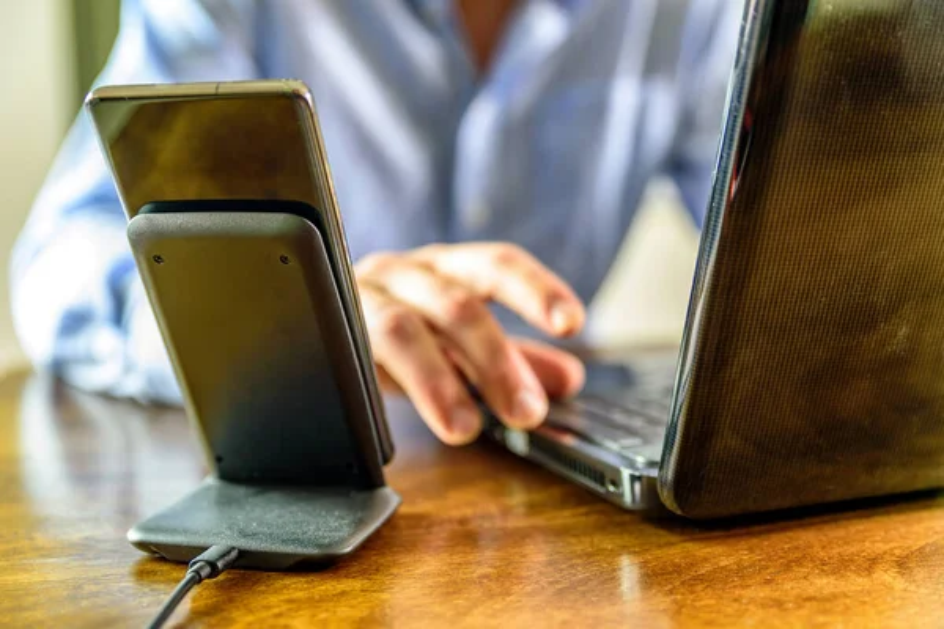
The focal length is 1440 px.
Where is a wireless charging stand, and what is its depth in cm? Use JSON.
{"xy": [263, 387], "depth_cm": 49.7}
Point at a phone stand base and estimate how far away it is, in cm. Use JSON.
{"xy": [266, 522], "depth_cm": 48.3}
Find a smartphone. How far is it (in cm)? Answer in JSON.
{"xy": [252, 279], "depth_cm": 47.4}
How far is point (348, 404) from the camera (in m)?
0.493
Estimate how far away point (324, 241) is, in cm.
46.4
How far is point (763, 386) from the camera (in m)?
0.468
